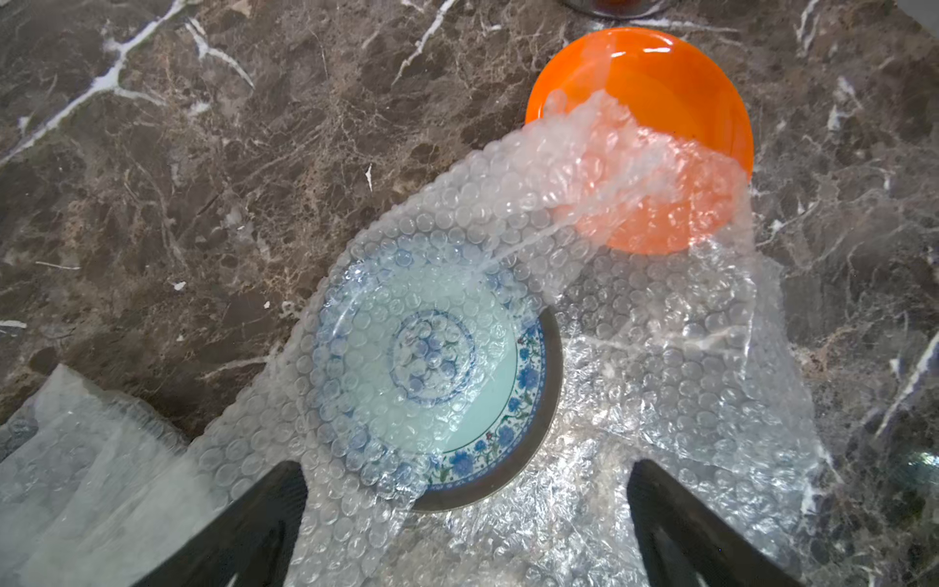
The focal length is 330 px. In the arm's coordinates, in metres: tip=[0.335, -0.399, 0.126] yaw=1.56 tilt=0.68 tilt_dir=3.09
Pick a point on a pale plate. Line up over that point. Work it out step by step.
Pale plate: at (487, 406)
Spot straight below the gripper: (458, 421)
Gap right in the image ≈ 0.018 m
Gap up in the image ≈ 0.008 m
Image right, in the arm's axes = (cos(yaw), sin(yaw)) = (cos(1.56), sin(1.56)) = (0.011, 1.000)
Image up, in the arm's axes = (-sin(yaw), cos(yaw)) = (-1.000, 0.011)
Move = gap right * image right + gap up * image up = 0.018 * (0.011, 1.000) + 0.008 * (-1.000, 0.011) = (-0.008, 0.018) m
New position = tip + move = (0.335, -0.399) + (-0.008, 0.018) = (0.327, -0.381) m
Distance to move = sqrt((-0.008)^2 + 0.018^2) = 0.01970 m
Lined up before the move (within 0.02 m)? 0.01970 < 0.02, so yes
